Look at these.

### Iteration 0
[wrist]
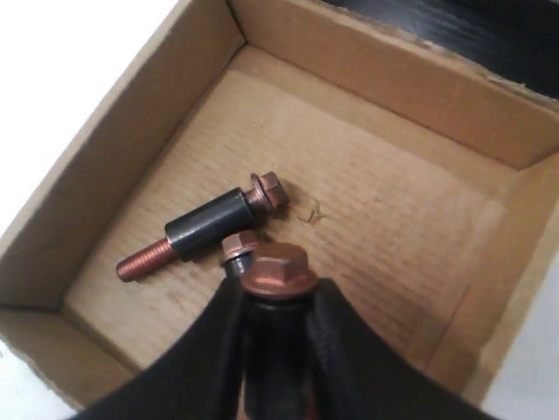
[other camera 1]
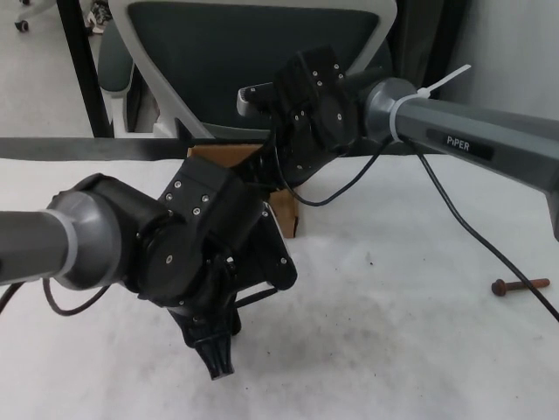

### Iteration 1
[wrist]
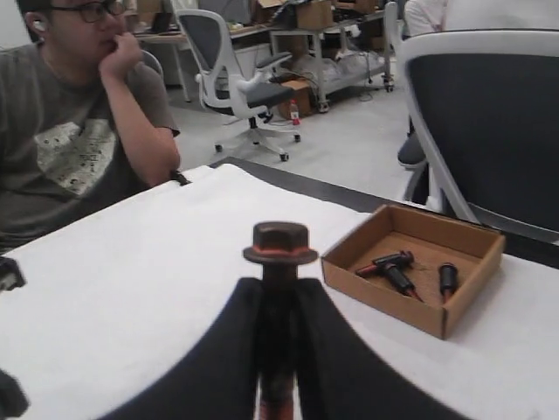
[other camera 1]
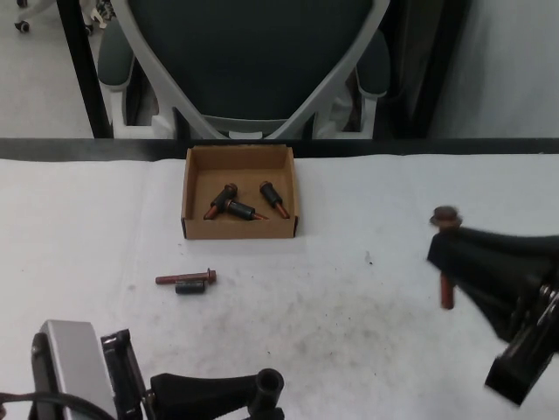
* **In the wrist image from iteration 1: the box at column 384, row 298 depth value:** 45.6 cm
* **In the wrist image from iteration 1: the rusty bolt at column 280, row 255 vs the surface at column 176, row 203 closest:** the rusty bolt at column 280, row 255
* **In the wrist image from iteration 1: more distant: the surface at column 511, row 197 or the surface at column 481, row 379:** the surface at column 511, row 197
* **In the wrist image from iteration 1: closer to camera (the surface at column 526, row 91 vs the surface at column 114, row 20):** the surface at column 526, row 91
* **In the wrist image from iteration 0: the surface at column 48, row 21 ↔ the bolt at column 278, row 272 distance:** 22.0 cm
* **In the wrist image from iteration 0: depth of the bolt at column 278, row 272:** 10.3 cm
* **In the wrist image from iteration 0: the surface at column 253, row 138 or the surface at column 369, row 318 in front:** the surface at column 369, row 318
